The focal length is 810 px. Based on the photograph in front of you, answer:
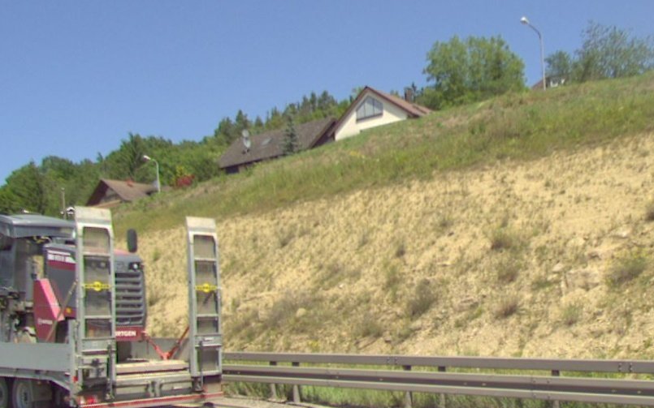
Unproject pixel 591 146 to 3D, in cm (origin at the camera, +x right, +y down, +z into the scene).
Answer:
(784, -168, 2377)

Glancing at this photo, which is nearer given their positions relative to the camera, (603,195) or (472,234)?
(603,195)

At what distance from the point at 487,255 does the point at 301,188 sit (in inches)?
577

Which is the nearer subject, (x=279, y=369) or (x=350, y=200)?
(x=279, y=369)

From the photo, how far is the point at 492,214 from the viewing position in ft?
73.6

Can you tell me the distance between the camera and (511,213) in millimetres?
21816

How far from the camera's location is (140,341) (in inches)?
444

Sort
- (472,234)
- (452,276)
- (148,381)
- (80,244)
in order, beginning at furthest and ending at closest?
(472,234) → (452,276) → (80,244) → (148,381)

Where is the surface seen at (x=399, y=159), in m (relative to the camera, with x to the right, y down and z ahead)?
(2.75, -1.61, 30.70)

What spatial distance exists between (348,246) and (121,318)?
13.4 metres

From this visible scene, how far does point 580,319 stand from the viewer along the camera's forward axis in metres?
15.6

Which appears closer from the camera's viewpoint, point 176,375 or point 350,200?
point 176,375

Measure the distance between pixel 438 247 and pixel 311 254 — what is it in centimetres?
552

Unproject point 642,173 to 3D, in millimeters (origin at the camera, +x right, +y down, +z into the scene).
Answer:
(8130, -814, 20506)

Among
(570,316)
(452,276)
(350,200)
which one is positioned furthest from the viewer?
(350,200)

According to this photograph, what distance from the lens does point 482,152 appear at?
90.0ft

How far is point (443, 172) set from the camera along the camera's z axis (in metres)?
27.9

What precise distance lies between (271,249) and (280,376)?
48.3ft

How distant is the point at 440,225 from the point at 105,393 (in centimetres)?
1391

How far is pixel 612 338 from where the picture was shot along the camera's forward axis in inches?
570

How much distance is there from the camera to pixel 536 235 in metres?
20.0

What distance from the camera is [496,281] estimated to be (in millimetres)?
18669

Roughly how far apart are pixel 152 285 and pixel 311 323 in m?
10.2
